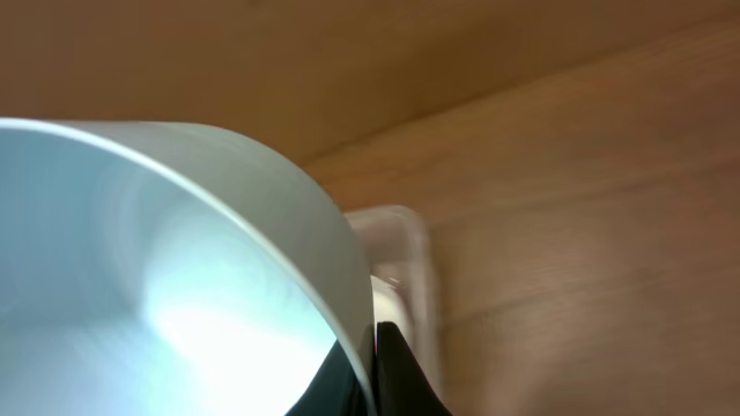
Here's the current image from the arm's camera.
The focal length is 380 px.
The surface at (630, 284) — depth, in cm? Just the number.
34.7
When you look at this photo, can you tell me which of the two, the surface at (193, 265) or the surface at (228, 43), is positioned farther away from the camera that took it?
surface at (228, 43)
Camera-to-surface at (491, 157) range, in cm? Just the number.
44.8
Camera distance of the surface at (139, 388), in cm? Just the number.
12.3
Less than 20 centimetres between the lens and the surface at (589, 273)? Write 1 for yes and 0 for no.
0
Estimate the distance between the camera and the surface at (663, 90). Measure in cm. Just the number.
39.8
